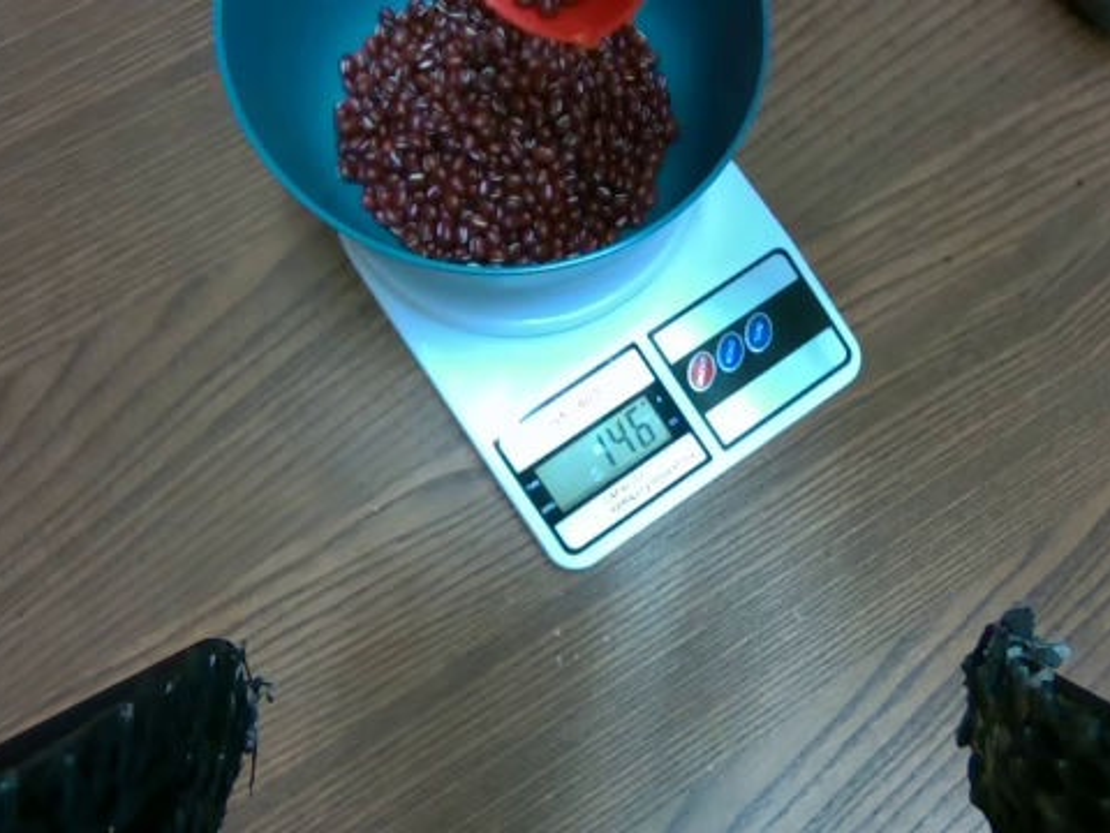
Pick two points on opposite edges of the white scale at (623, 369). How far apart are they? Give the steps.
Actual size ≈ 14.9 cm
Opposite edges: (454, 411), (764, 206)
Size in the image = √((764 - 454)² + (411 - 206)²) = 372 px
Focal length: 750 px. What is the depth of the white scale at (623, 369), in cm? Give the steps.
Depth = focal length × actual size / size in the image = 750 × 14.9 / 372 = 30.0 cm
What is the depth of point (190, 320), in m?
0.31
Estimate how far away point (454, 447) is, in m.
0.30
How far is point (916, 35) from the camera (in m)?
0.35
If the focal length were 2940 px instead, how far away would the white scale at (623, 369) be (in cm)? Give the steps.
Depth = focal length × actual size / size in the image = 2940 × 14.9 / 372 = 117.8 cm
